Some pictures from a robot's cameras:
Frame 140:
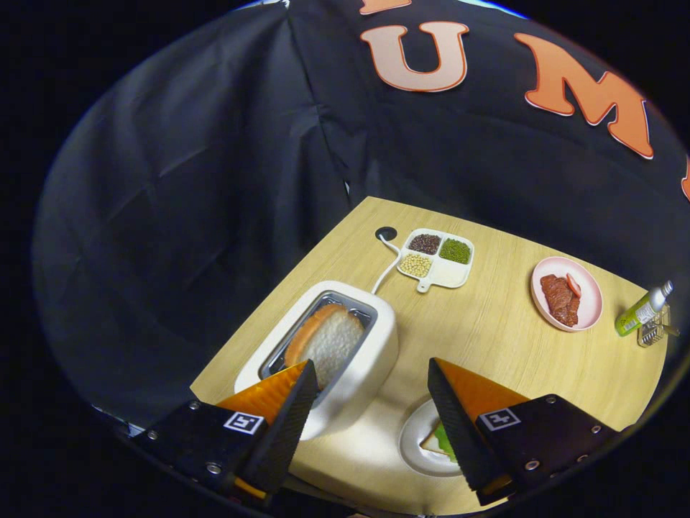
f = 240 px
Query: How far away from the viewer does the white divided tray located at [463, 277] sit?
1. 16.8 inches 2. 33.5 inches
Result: 1
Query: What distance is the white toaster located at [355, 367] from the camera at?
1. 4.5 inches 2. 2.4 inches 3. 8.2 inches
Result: 3
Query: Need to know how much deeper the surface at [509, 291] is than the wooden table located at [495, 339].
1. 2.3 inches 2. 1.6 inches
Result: 1
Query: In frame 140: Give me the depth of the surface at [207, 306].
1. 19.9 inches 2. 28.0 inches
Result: 2
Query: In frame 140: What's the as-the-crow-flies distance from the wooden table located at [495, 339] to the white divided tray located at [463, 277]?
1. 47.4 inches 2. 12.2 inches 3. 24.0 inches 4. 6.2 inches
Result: 4
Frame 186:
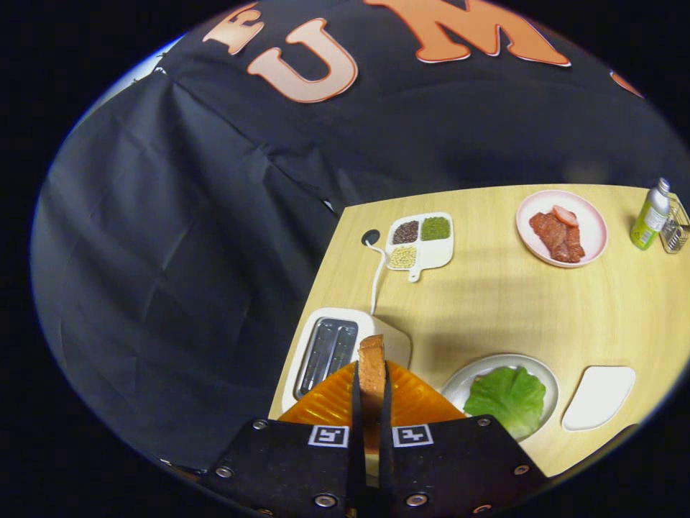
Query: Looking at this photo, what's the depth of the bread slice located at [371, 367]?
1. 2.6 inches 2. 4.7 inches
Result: 2
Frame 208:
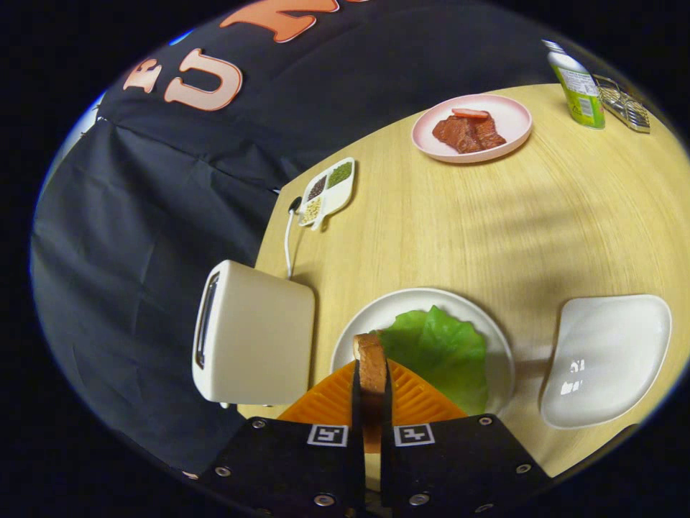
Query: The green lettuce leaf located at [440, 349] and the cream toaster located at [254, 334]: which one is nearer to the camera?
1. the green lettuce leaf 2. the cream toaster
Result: 1
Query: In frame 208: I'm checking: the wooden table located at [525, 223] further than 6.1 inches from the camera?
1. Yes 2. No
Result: 1
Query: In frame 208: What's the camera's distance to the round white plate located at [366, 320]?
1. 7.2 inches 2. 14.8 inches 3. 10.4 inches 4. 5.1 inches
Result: 3
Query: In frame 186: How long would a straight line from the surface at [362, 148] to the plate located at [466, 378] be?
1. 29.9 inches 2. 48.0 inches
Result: 1
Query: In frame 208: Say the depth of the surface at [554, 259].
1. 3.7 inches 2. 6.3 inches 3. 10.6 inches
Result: 2
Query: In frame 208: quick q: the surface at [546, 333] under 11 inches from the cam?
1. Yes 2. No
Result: 1
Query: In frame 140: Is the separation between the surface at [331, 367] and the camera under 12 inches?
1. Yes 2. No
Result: 1
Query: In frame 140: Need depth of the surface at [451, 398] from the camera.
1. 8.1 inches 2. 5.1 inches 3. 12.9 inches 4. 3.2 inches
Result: 4
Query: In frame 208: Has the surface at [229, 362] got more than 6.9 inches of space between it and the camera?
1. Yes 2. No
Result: 1
